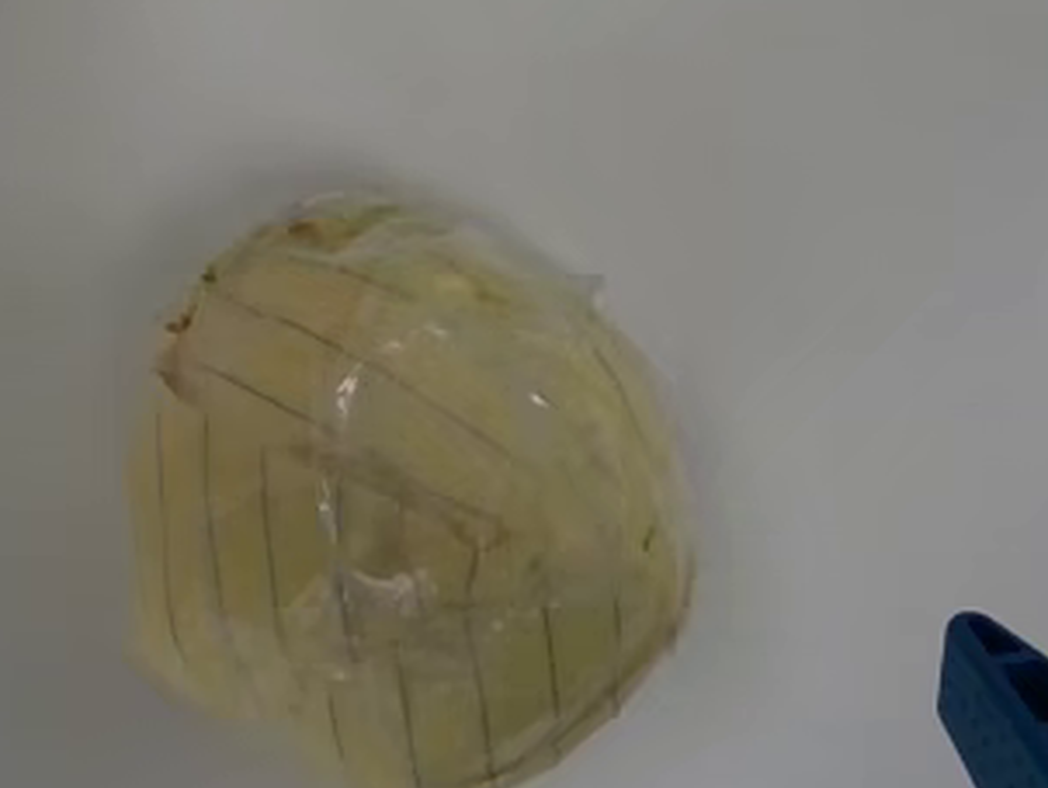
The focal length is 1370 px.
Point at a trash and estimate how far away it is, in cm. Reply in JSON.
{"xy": [407, 491], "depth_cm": 13.2}
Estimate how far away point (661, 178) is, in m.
0.20
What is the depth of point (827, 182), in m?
0.20
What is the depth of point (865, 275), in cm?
20.1
